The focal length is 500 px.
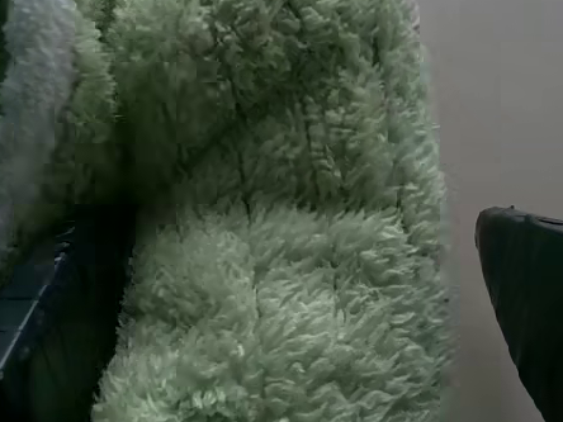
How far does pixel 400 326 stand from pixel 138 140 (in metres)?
0.05

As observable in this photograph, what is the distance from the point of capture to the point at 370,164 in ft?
0.25

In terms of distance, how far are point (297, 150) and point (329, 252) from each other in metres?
0.02

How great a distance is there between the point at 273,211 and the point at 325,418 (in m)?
0.03

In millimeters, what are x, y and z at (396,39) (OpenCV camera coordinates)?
(18, -27, 78)

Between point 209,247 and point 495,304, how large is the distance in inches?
2.12

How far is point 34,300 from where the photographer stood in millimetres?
62

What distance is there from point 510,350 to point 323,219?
41mm

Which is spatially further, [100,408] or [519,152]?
[519,152]

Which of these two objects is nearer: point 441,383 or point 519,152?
point 441,383

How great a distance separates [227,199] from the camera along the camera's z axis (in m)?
0.08

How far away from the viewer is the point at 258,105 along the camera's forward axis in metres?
0.08

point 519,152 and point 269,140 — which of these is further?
point 519,152

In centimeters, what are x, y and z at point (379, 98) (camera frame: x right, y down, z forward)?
(1.5, -1.8, 7.8)

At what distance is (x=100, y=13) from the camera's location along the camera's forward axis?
73 millimetres

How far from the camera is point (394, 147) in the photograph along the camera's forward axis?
3.08 inches

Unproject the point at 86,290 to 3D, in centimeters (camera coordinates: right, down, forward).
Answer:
(-2.8, 1.1, 7.0)

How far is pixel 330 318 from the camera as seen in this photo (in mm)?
73

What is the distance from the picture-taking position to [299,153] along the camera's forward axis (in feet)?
0.25

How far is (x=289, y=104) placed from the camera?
0.250 feet

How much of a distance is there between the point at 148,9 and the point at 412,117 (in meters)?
0.04
